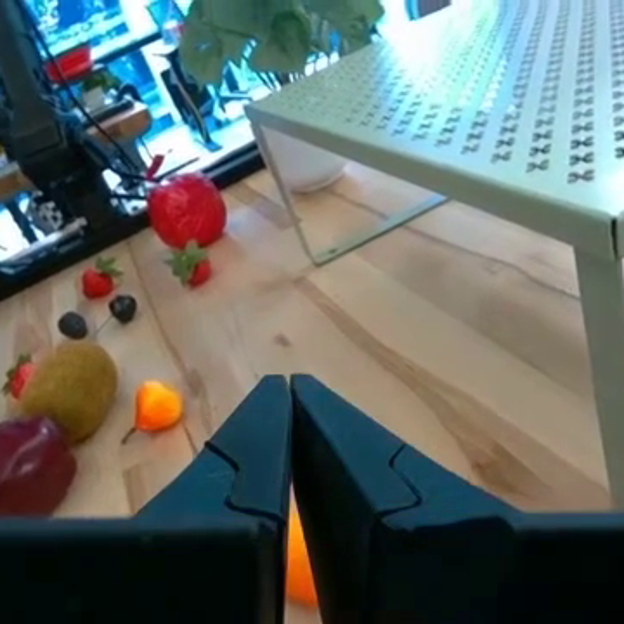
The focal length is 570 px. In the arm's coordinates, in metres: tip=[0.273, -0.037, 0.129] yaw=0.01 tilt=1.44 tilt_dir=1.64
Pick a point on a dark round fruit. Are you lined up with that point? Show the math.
Dark round fruit: pixel (71, 323)
Spot straight below the gripper: below the picture
Error right in the picture ≈ -0.231 m
Error up in the picture ≈ 0.358 m
Picture right, in the arm's axes = (cos(yaw), sin(yaw)) = (cos(0.01), sin(0.01)) = (1.000, 0.010)
Picture up, in the arm's axes = (-sin(yaw), cos(yaw)) = (-0.010, 1.000)
Move = error right · picture right + error up · picture up = -0.231 · (1.000, 0.010) + 0.358 · (-0.010, 1.000) = (-0.235, 0.356) m
New position = tip + move = (0.273, -0.037) + (-0.235, 0.356) = (0.038, 0.319) m
Length of the move = √((-0.235)² + 0.356²) = 0.427 m
Lined up (within 0.02 m)? 0.427 ≥ 0.02, so no
